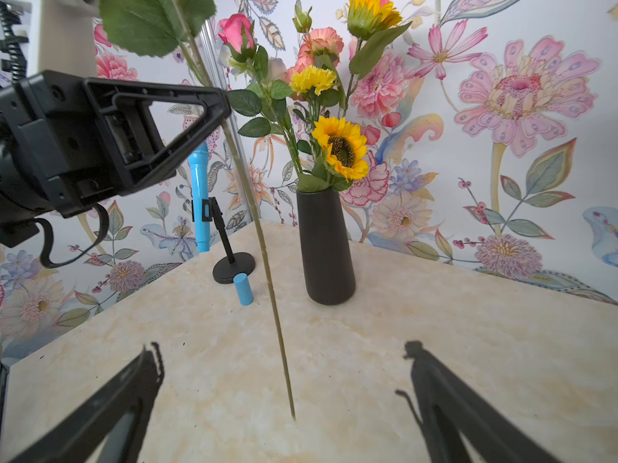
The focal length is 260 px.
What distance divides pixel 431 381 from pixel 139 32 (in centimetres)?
23.1

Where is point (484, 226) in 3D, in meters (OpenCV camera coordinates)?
(0.315, -0.010, 0.507)

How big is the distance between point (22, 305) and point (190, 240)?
406mm

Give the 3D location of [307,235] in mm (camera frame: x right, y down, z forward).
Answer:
(-5, 5, 454)

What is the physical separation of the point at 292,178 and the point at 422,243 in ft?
1.256

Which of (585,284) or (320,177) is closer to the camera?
(320,177)

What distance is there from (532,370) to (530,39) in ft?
1.328

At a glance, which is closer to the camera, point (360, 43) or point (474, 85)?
point (360, 43)

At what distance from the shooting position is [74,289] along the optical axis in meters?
0.598

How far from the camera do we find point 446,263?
1.913 ft

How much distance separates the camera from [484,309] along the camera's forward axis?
0.449 m

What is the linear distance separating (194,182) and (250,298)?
0.262 meters

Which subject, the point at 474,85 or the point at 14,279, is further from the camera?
the point at 14,279

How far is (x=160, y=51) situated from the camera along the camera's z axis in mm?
164

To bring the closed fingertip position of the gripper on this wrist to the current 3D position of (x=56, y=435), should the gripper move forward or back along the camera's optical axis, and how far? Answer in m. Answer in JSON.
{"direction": "back", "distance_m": 0.041}

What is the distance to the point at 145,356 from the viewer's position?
84mm

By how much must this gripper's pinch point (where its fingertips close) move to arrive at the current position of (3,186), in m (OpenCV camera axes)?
(-0.185, -0.073, 0.047)

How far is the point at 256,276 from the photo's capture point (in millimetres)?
628

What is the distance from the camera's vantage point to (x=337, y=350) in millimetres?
422

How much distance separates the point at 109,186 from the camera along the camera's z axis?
14.9 centimetres

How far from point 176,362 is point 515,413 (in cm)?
48.2

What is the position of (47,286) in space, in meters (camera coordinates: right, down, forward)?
(-0.622, 0.123, 0.557)

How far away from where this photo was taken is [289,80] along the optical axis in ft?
1.434

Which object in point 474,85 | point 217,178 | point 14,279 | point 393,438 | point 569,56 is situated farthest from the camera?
point 217,178

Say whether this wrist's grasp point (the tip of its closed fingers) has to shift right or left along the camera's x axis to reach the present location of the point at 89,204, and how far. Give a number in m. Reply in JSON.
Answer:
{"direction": "left", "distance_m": 0.117}

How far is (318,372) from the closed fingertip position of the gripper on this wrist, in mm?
333

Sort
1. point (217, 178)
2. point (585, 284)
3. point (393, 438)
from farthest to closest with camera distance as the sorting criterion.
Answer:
1. point (217, 178)
2. point (585, 284)
3. point (393, 438)
